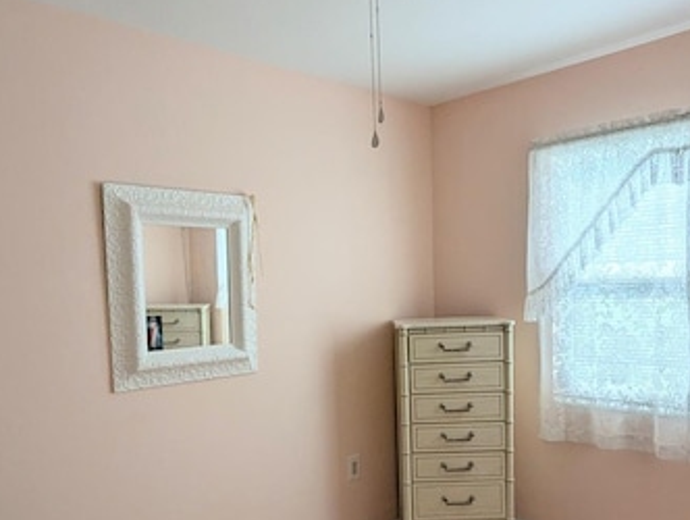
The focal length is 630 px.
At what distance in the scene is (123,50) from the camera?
236 cm

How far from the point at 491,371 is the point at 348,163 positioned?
1207 millimetres

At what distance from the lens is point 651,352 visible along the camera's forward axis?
2623mm

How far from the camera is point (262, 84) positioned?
110 inches

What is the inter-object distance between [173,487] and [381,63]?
201cm

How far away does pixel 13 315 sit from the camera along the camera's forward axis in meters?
2.01

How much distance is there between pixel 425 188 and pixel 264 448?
1.69 metres

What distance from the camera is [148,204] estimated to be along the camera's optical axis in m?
2.33

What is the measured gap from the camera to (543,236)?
2.98 m

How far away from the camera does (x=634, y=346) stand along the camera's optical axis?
2675 millimetres

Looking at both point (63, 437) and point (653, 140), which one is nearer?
point (63, 437)

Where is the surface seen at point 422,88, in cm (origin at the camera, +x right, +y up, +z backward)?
(39, 84, -328)

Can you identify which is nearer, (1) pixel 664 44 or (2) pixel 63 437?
(2) pixel 63 437

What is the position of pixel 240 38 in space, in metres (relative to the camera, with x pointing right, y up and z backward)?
(-0.40, 0.84, -2.55)

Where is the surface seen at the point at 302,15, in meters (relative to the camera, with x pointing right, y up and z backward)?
(-0.15, 0.86, -2.38)

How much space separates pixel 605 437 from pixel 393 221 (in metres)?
1.48

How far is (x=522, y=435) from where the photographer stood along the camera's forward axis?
311 centimetres

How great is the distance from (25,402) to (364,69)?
1.99 metres

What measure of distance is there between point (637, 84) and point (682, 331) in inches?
41.8

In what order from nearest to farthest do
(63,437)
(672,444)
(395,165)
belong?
(63,437)
(672,444)
(395,165)

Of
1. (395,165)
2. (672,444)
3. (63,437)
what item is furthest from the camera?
(395,165)

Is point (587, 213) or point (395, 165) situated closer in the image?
point (587, 213)

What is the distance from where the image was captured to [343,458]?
2.99m
